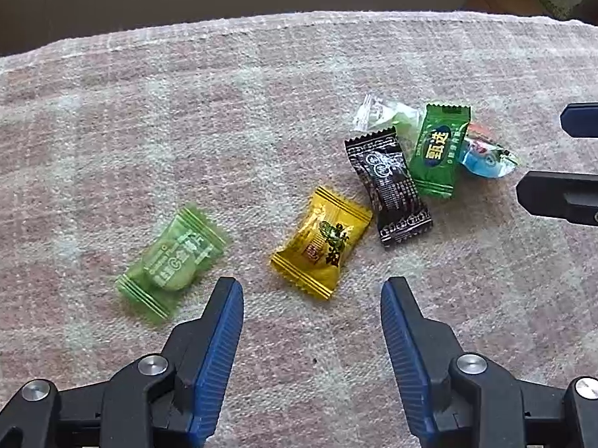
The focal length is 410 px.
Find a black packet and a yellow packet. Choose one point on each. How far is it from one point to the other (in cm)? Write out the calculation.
Black packet: pixel (388, 189), depth ≈ 17.9 cm
Yellow packet: pixel (322, 249), depth ≈ 16.2 cm
Difference across the image ≈ 3.8 cm
Depth difference = 17.9 − 16.2 = 1.7 cm
Distance = √(difference across the image² + depth difference²) = √(3.8² + 1.7²) = 4.2 cm
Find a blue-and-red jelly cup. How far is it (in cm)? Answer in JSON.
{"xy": [486, 157], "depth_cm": 18.5}
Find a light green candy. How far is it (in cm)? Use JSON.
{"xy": [172, 262], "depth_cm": 15.3}
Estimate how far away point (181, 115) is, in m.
0.189
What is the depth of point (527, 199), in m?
0.146
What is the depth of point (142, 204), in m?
0.167
